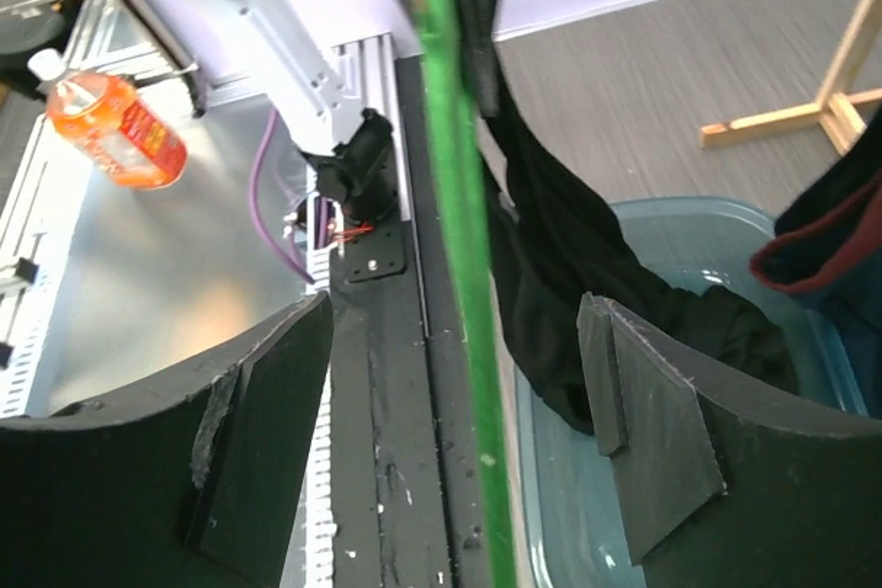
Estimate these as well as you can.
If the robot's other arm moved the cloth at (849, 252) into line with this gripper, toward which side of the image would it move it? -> Left.
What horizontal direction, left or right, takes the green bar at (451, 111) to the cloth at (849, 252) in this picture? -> Right.
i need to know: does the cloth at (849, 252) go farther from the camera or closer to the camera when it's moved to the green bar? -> Closer.
